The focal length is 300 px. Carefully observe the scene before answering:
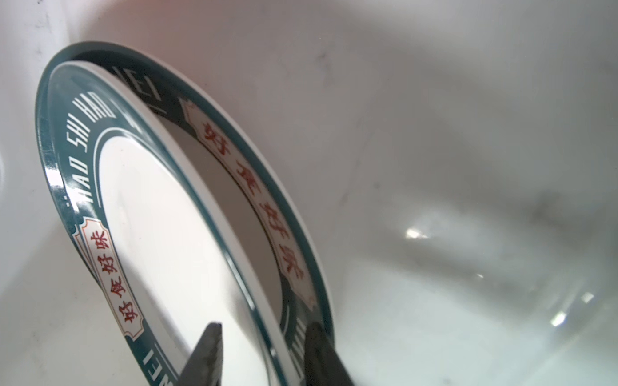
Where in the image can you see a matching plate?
(253, 200)

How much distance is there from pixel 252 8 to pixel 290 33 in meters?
0.013

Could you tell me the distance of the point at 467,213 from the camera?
0.275 ft

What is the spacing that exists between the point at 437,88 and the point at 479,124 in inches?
0.45

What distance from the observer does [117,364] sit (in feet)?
0.662

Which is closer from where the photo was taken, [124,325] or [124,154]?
[124,154]

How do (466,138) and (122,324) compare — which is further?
(122,324)

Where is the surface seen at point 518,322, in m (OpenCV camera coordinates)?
(0.054, 0.032, 0.093)

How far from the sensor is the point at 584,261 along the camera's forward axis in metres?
0.078

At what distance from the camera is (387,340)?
0.389 feet

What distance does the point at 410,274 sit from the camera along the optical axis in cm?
10.1

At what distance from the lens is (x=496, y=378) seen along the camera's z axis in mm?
104

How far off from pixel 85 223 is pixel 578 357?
0.197 meters

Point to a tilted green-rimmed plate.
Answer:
(170, 256)

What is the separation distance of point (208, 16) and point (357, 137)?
0.055 meters

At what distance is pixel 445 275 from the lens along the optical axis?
0.096 meters

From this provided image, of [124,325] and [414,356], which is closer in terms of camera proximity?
[414,356]

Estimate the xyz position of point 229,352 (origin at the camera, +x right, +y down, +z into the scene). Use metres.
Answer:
(-0.034, 0.061, 0.126)

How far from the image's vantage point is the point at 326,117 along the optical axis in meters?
0.085
